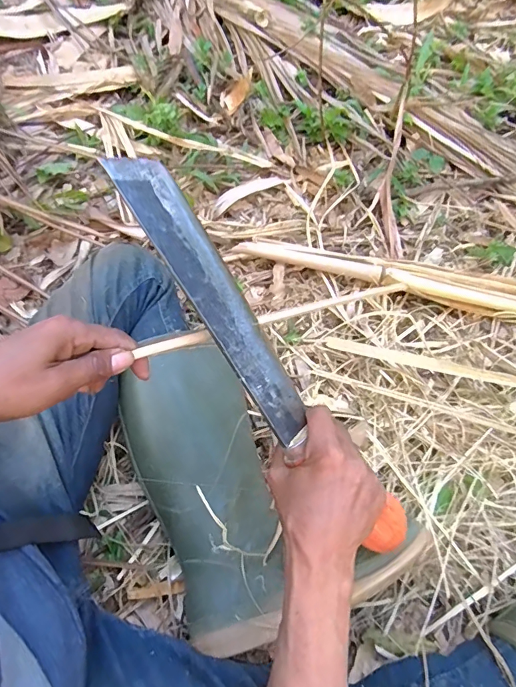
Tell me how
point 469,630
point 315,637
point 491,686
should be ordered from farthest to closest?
point 469,630, point 491,686, point 315,637

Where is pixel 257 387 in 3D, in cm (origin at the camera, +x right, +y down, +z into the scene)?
(-0.1, 3.4, 33.0)

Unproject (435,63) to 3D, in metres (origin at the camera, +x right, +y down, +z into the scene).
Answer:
(0.403, -0.635, 0.976)

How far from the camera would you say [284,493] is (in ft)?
1.097

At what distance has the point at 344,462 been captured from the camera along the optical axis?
1.035 feet

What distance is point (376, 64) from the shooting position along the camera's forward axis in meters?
0.964

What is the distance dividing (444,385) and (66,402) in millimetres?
479

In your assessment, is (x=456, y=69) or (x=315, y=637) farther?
(x=456, y=69)

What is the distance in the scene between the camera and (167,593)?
44.7 cm

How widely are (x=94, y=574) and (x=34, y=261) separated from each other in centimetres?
45.0

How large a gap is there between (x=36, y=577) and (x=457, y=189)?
808 millimetres

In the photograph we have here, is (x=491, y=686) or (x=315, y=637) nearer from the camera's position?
(x=315, y=637)

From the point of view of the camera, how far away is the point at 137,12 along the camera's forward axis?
3.386 ft

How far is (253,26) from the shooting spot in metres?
0.965

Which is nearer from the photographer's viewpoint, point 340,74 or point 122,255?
point 122,255

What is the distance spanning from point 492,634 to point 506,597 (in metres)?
0.072

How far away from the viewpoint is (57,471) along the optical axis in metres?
0.418

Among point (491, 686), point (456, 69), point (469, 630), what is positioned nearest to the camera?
point (491, 686)

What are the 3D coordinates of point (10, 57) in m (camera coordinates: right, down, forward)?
(-0.492, -0.570, 0.858)

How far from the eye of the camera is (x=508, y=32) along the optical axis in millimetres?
1119

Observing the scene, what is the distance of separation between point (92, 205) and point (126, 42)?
0.519 metres

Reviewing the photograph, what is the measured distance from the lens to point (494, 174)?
0.772m

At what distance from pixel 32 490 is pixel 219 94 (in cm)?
78.2
